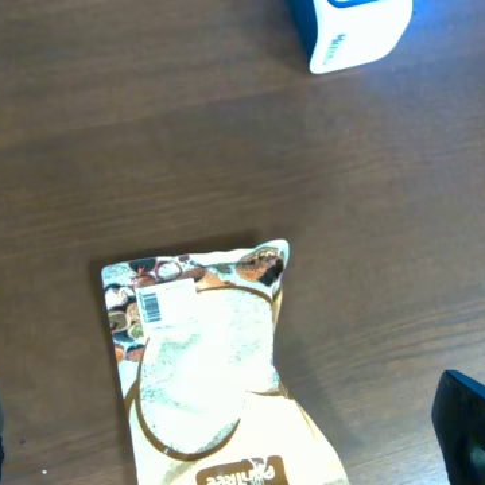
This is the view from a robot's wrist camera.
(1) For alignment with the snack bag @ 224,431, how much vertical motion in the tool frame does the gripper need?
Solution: Just 8.3 inches down.
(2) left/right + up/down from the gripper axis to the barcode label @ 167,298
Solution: Move the gripper 1.7 inches to the left and 4.9 inches down.
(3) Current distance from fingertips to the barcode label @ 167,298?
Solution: Estimated at 10.5 inches.
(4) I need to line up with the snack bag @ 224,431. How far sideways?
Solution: Roughly 0.1 inches to the right.
